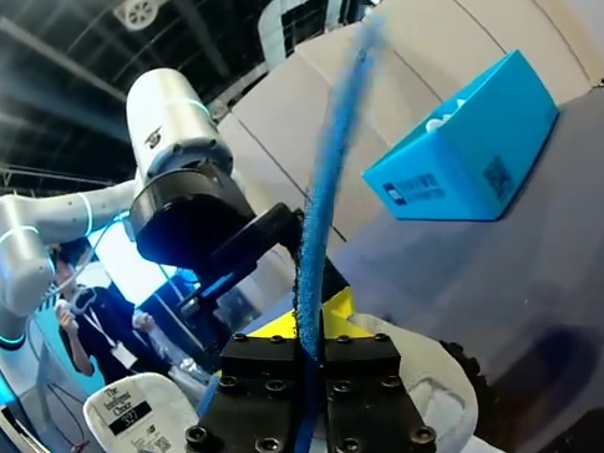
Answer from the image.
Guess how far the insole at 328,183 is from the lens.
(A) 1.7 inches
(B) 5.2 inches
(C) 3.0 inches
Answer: (C)
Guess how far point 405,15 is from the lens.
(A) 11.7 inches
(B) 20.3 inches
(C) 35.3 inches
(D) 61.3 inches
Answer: (D)
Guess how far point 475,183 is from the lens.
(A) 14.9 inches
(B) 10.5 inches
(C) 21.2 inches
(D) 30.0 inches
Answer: (B)
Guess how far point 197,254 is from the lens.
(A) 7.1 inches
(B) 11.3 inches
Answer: (A)
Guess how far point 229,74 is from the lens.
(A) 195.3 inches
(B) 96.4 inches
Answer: (A)
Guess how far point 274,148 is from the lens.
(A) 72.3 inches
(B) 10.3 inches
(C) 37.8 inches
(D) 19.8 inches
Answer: (A)
